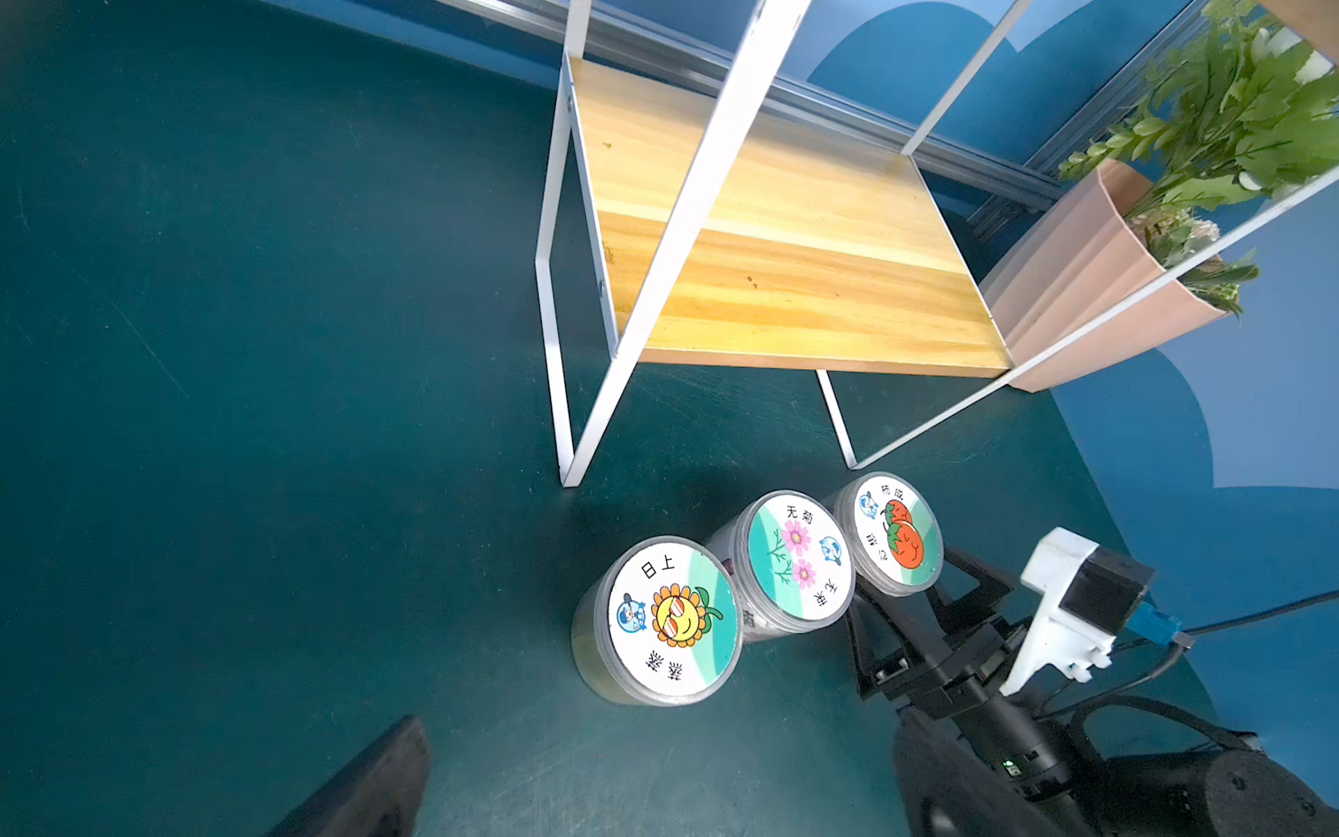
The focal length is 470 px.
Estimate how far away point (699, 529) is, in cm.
36.2
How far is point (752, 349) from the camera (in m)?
0.235
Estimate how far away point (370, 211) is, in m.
0.364
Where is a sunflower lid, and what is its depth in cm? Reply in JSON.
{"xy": [671, 597], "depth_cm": 24.8}
